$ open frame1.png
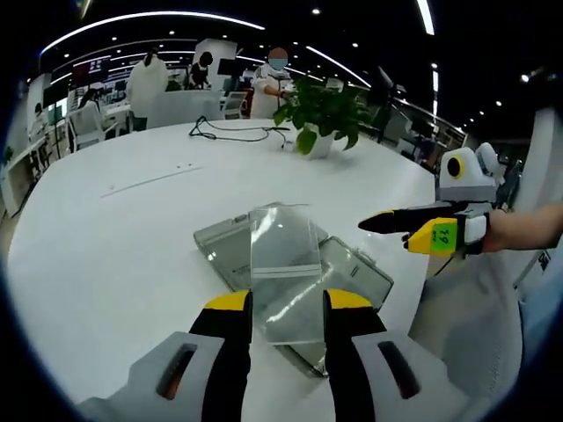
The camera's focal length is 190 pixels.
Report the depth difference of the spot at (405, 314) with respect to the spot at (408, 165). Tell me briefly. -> About -36.8 inches.
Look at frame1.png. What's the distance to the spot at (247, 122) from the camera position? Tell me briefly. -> About 39.7 inches.
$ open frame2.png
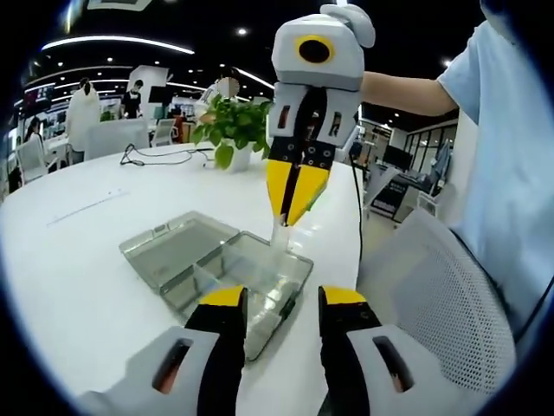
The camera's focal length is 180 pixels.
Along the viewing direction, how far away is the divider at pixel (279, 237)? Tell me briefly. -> 5.6 inches.
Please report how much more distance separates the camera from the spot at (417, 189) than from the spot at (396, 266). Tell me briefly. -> The gap is 83.1 inches.
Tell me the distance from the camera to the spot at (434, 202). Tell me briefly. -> Roughly 76.5 inches.
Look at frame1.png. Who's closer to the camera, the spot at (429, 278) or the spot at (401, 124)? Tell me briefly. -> The spot at (429, 278) is closer.
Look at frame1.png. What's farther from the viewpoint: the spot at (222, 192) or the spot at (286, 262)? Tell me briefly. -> The spot at (222, 192), I'd say.
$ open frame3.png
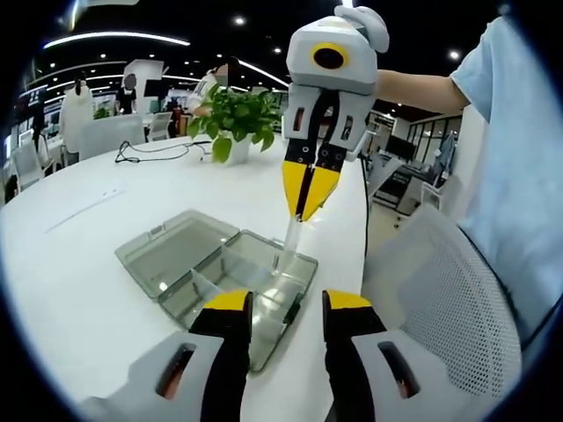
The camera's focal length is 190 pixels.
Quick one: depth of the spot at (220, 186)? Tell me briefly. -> Close to 18.7 inches.
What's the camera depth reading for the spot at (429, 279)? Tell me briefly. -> 7.3 inches.
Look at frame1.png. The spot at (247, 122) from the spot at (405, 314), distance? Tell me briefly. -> It comes to 44.5 inches.
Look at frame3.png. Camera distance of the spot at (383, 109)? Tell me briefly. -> Roughly 184.6 inches.
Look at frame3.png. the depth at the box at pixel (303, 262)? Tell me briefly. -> I'd say 9.1 inches.
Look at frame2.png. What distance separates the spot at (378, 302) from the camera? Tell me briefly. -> About 9.3 inches from the camera.
